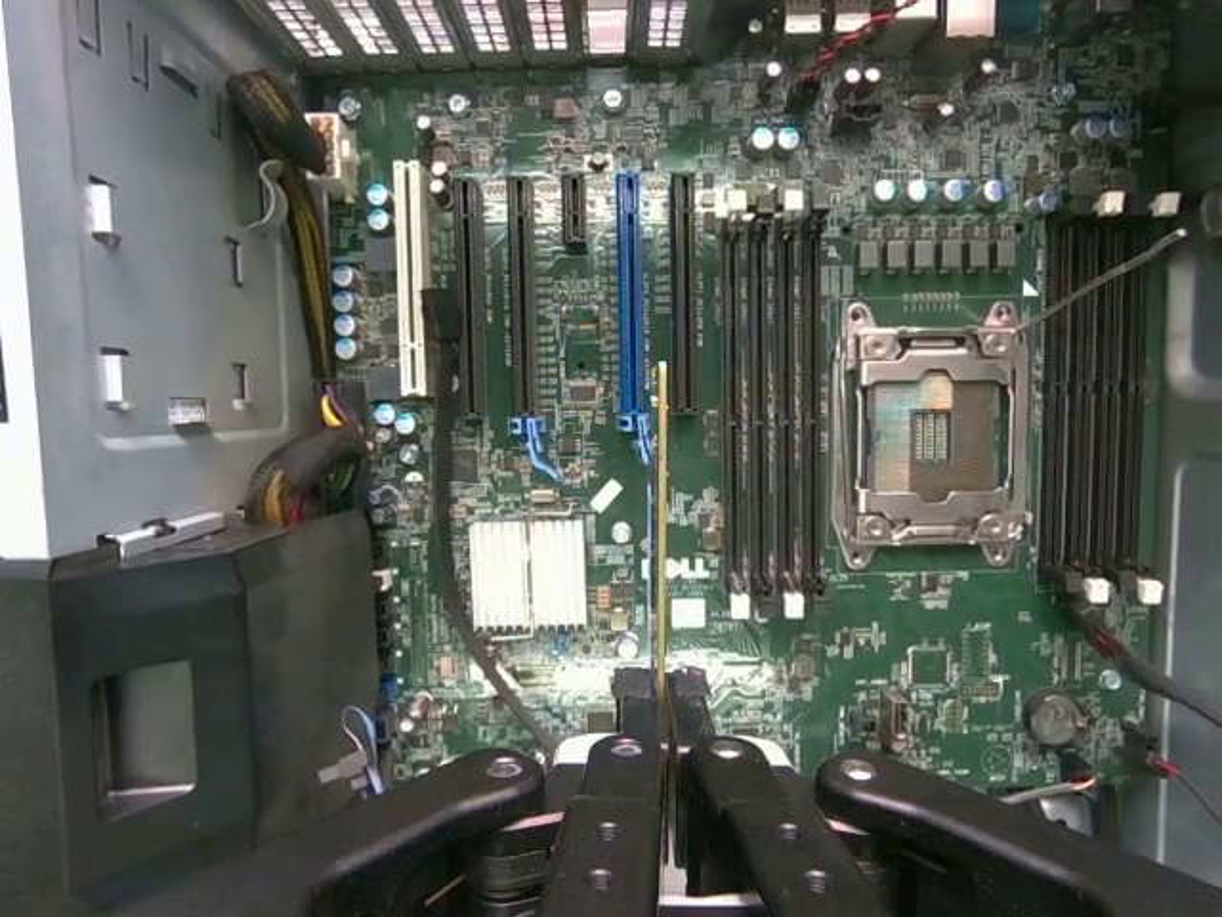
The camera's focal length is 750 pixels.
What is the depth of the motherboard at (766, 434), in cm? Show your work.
Real size ≈ 27.3 cm
Edges: (740, 55), (788, 751)
Size in pixels = sqrt((788 - 740)^2 + (751 - 55)^2) = 698 px
Depth = focal length * real size / size in pixels = 750 * 27.3 / 698 = 29.3 cm
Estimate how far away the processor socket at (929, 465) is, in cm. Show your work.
Real size ≈ 8.3 cm
Edges: (929, 329), (929, 545)
Size in pixels = 545 - 329 = 216 px
Depth = focal length * real size / size in pixels = 750 * 8.3 / 216 = 28.8 cm
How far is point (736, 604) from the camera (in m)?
0.28
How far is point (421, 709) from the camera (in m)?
0.30
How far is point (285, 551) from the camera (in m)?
0.21
